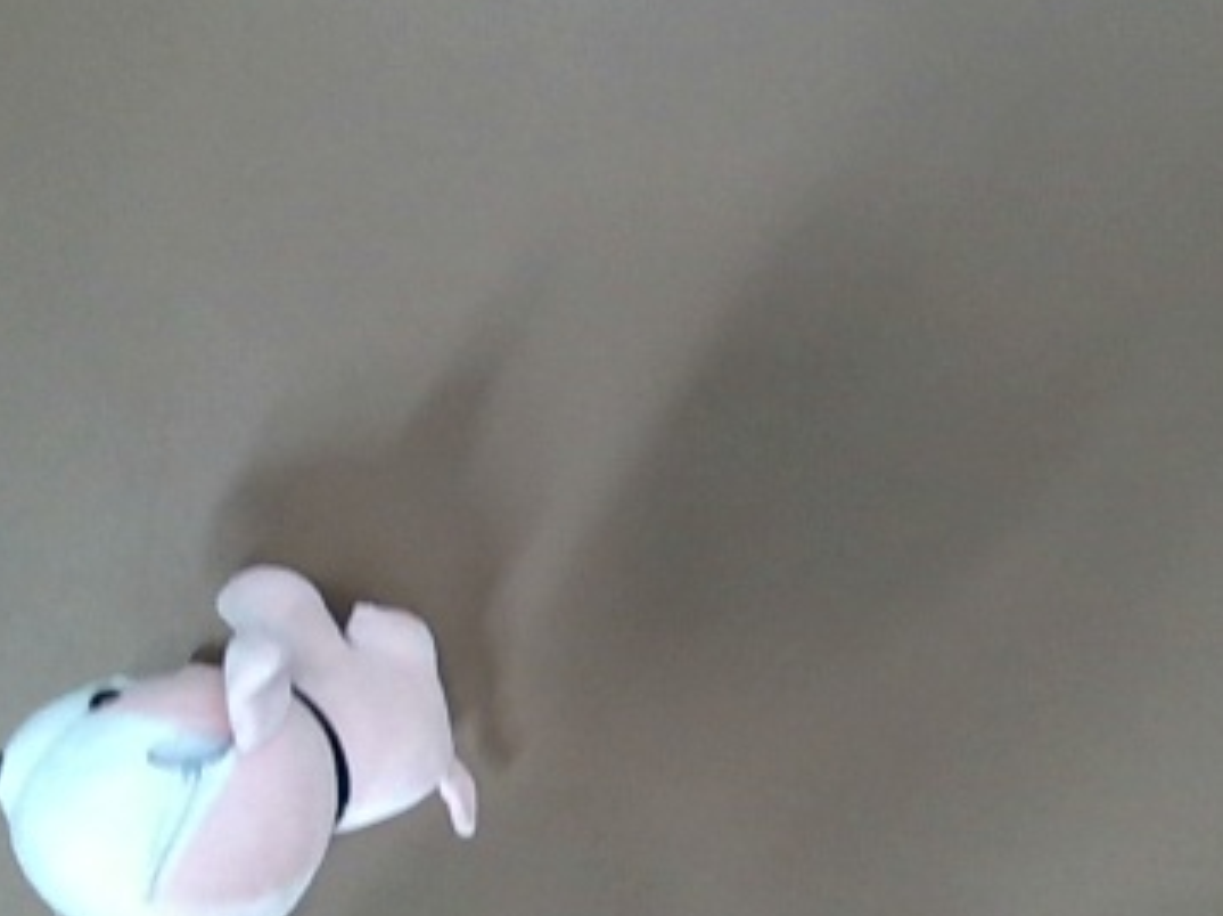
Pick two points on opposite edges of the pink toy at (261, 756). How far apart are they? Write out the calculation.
Physical span ≈ 18.3 cm
Opposite edges: (36, 886), (436, 657)
Span in pixels = √((436 - 36)² + (886 - 657)²) = 461 px
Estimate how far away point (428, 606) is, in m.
0.591
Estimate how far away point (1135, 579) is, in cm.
61.8
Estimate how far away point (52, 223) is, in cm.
52.0
